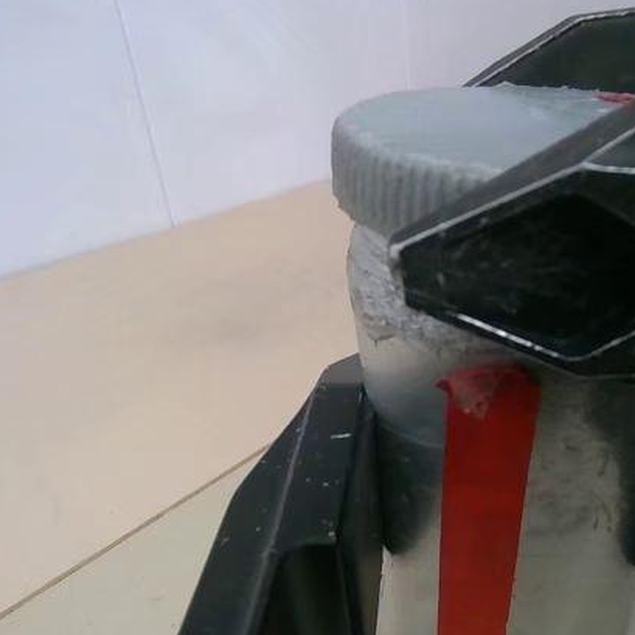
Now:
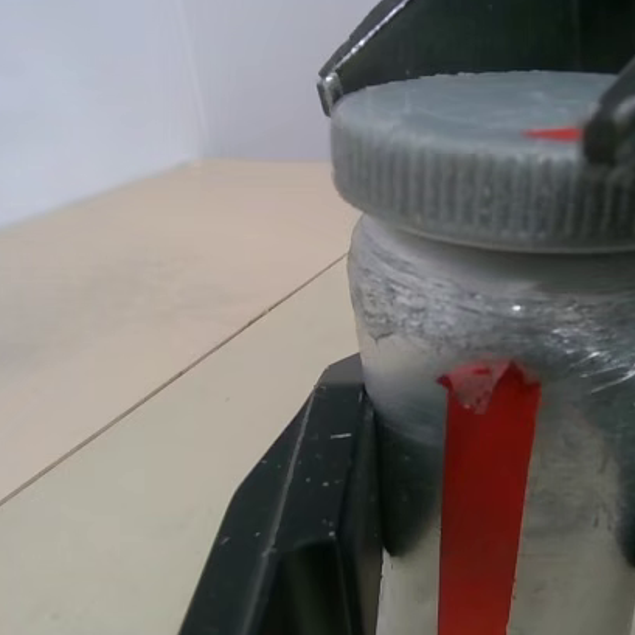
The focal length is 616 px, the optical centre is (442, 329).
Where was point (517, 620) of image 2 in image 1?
moved
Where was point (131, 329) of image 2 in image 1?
[331, 328]
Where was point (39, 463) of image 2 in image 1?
[246, 447]
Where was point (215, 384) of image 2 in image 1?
hidden
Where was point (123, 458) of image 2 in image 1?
hidden
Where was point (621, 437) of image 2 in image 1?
on the gripper
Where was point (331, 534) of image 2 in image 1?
on the gripper
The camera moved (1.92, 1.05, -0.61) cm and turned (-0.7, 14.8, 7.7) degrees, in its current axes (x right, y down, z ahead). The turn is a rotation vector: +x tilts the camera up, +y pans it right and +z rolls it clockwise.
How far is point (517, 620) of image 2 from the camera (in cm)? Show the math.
Match in image 1: it moved, so can't triangulate
Depth ≈ 7.5 cm
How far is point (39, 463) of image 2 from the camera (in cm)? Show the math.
Match in image 1: (246, 447)
Lens distortion: too large to triangulate
Depth ≈ 25.4 cm
